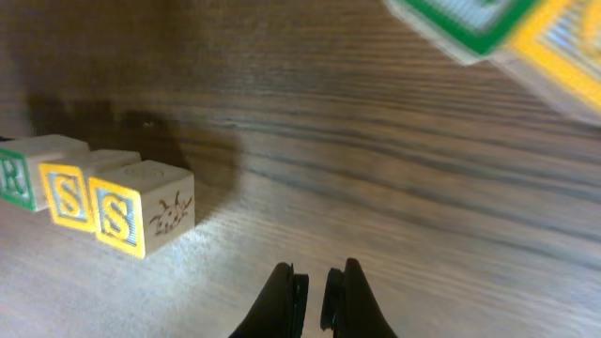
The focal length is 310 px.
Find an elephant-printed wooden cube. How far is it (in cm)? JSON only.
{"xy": [141, 192], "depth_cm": 11.6}
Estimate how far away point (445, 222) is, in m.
0.103
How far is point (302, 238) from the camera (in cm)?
12.8
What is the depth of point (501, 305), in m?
0.103
